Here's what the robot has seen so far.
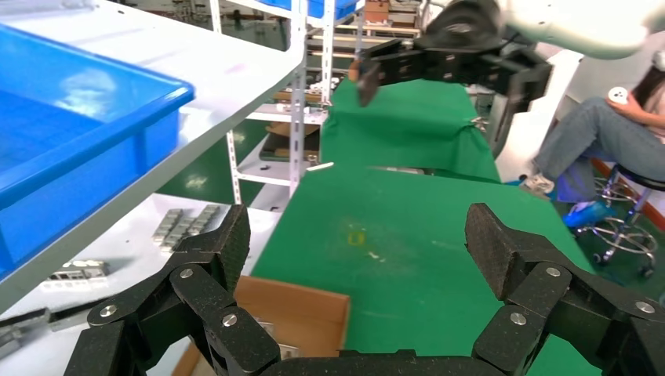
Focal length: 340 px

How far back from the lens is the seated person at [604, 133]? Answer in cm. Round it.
173 cm
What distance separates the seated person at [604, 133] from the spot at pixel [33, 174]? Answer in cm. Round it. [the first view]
221 cm
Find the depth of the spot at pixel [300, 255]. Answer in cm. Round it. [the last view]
63 cm
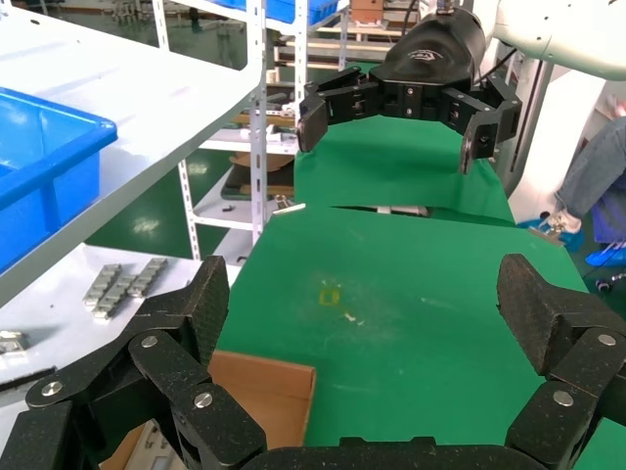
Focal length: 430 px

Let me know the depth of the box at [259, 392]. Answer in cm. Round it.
54 cm
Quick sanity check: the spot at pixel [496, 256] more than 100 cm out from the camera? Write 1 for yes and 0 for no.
0
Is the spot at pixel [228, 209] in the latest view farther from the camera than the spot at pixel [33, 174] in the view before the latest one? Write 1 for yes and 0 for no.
1
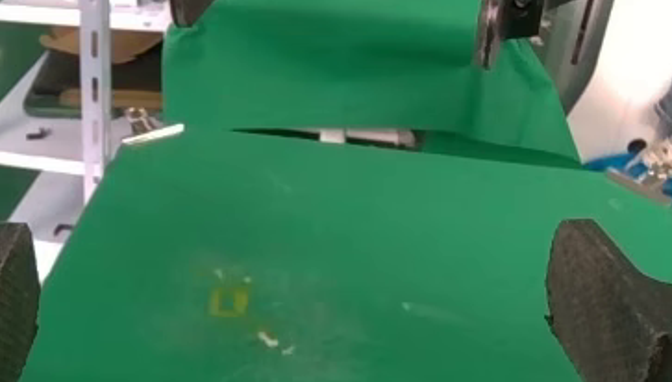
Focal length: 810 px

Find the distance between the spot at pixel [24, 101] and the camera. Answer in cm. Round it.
194 cm
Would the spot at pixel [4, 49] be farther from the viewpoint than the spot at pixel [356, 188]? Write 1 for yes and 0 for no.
1
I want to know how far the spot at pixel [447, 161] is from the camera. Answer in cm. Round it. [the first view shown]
137 cm
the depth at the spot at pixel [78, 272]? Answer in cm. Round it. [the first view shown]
65 cm
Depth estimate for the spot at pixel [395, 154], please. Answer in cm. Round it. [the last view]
94 cm
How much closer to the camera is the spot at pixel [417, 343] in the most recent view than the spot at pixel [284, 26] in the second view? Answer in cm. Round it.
61 cm
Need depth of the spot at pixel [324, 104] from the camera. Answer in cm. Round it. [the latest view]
141 cm
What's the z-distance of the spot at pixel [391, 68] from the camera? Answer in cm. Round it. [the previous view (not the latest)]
32 cm
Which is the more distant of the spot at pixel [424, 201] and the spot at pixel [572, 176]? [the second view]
the spot at pixel [572, 176]
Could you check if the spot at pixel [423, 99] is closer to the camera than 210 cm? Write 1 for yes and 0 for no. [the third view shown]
1
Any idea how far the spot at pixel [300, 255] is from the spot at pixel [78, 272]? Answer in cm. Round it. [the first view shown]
43 cm
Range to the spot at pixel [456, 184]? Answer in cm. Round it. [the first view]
88 cm
